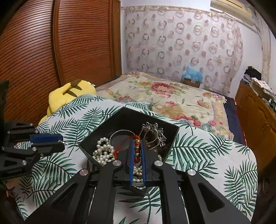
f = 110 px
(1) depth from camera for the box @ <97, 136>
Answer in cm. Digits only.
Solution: 18.6
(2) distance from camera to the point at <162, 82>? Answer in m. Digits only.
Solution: 1.223
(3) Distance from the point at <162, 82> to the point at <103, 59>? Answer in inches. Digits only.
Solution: 29.5
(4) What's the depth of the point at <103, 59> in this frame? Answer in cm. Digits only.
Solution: 105.1
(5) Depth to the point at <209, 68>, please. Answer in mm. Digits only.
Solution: 1432
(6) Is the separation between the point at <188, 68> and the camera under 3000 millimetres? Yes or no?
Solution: yes
